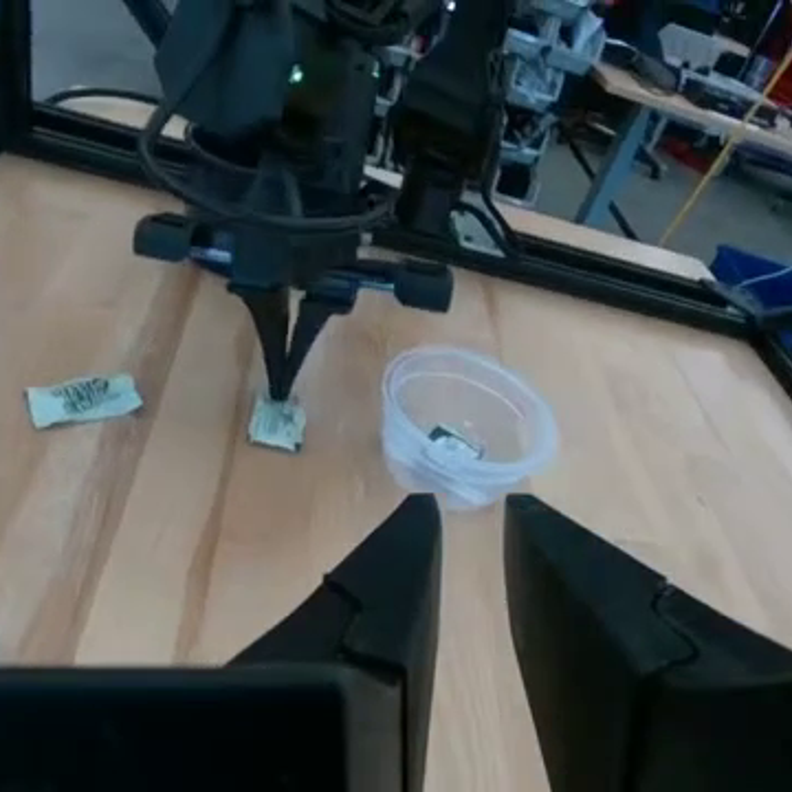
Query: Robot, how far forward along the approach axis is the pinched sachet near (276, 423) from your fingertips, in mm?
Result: 296 mm or so.
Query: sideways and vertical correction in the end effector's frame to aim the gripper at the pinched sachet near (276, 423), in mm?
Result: Move 84 mm left and 107 mm down.
